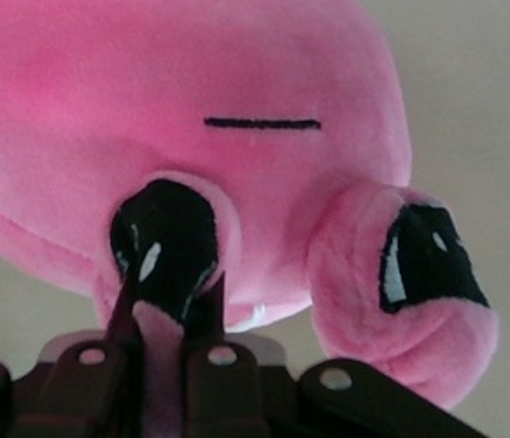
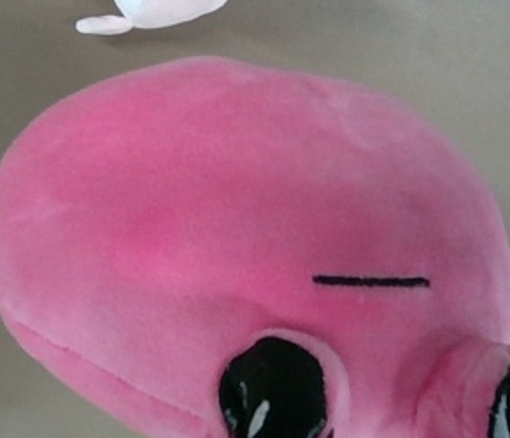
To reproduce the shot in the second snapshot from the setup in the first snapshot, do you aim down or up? Up
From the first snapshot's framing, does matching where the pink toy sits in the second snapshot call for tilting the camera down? No
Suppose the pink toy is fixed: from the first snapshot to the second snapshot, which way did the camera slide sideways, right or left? Left
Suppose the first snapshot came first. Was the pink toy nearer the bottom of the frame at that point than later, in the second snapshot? No
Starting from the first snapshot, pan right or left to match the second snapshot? Left
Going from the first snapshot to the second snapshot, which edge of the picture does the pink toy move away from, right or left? Left
